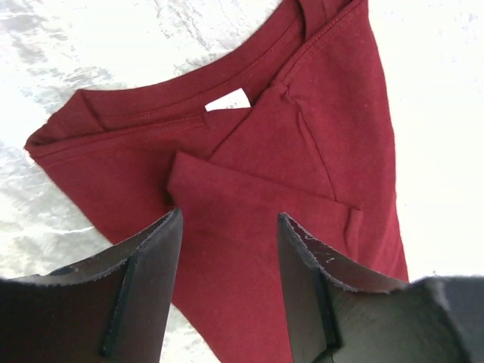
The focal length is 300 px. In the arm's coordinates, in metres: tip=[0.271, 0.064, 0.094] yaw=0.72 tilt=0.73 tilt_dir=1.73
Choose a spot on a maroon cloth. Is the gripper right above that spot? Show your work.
Maroon cloth: at (308, 154)
Spot straight below the gripper: (187, 180)
Gap right in the image ≈ 0.108 m
Gap up in the image ≈ 0.012 m
Image right, in the arm's axes = (cos(yaw), sin(yaw)) = (cos(0.72), sin(0.72)) = (0.752, 0.659)
Image up, in the arm's axes = (-sin(yaw), cos(yaw)) = (-0.659, 0.752)
Move = gap right · image right + gap up · image up = 0.108 · (0.752, 0.659) + 0.012 · (-0.659, 0.752) = (0.073, 0.080) m
New position = tip + move = (0.271, 0.064) + (0.073, 0.080) = (0.344, 0.144) m
Length of the move = √(0.073² + 0.080²) = 0.108 m
Lined up (within 0.02 m)? 0.108 ≥ 0.02, so no
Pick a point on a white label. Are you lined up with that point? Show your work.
White label: at (236, 100)
Spot straight below the gripper: (187, 180)
Gap right in the image ≈ 0.039 m
Gap up in the image ≈ 0.057 m
Image right, in the arm's axes = (cos(yaw), sin(yaw)) = (cos(0.72), sin(0.72)) = (0.752, 0.659)
Image up, in the arm's axes = (-sin(yaw), cos(yaw)) = (-0.659, 0.752)
Move = gap right · image right + gap up · image up = 0.039 · (0.752, 0.659) + 0.057 · (-0.659, 0.752) = (-0.008, 0.069) m
New position = tip + move = (0.271, 0.064) + (-0.008, 0.069) = (0.263, 0.133) m
Length of the move = √((-0.008)² + 0.069²) = 0.069 m
Lined up (within 0.02 m)? 0.069 ≥ 0.02, so no
